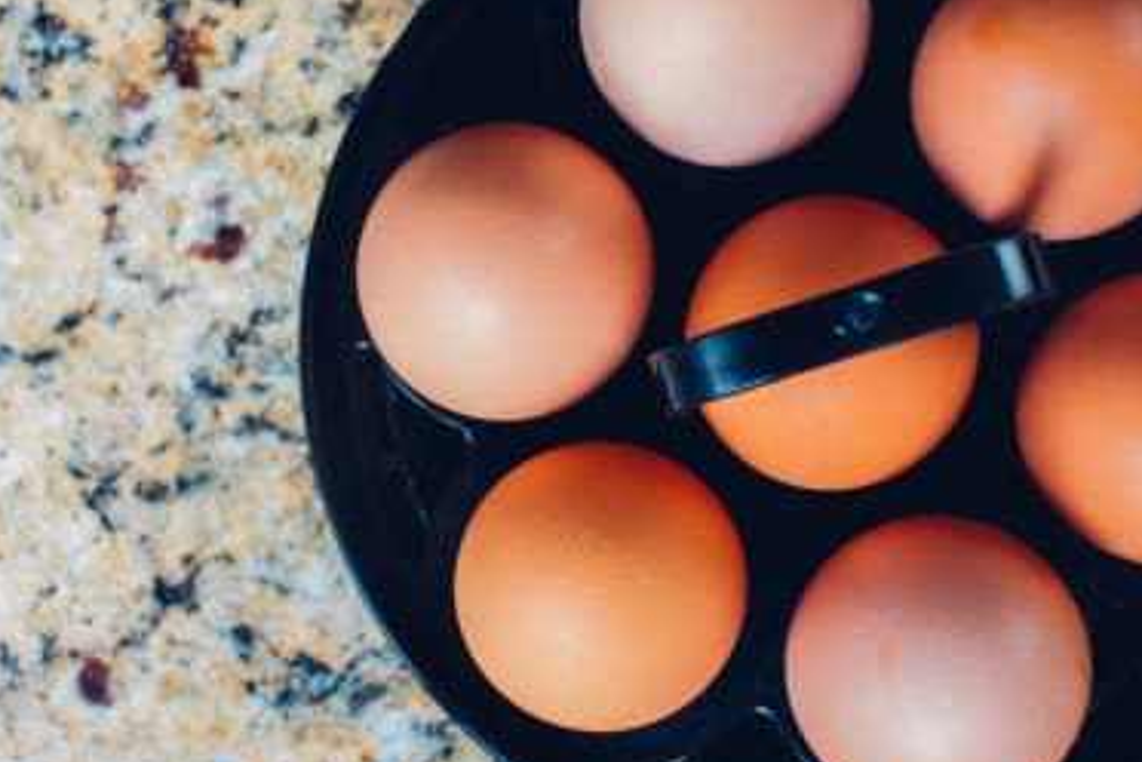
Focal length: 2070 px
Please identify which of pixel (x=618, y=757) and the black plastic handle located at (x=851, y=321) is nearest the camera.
The black plastic handle located at (x=851, y=321) is nearer.
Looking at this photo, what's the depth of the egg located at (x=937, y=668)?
29 cm.
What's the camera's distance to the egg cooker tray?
Maybe 31 cm.
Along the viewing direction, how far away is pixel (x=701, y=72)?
It's about 29 cm away.
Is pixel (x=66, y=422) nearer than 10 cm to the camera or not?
No.
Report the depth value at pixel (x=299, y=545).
Looks like 36 cm.
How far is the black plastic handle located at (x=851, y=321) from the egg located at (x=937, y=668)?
About 6 cm.
